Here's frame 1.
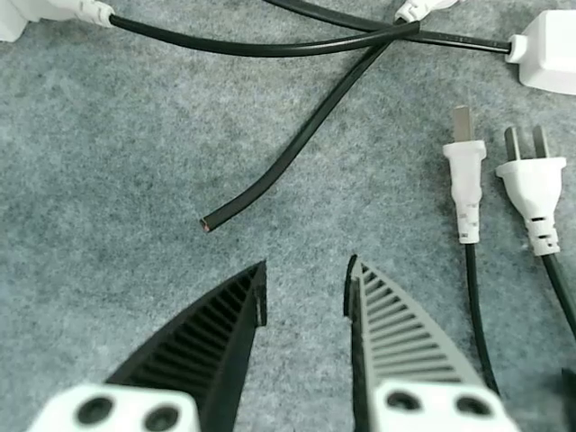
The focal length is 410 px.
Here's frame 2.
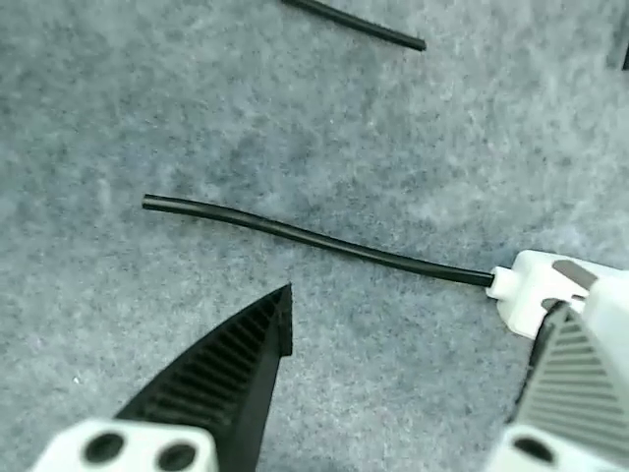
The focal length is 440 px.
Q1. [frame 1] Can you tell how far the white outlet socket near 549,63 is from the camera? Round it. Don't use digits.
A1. sixteen centimetres

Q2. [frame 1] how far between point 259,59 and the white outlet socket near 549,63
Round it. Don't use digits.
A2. twelve centimetres

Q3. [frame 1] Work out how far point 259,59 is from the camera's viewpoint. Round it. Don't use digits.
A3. eighteen centimetres

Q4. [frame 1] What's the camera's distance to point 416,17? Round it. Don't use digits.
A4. seventeen centimetres

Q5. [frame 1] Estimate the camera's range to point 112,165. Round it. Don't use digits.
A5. sixteen centimetres

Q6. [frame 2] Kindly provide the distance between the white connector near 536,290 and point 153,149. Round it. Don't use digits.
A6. fourteen centimetres

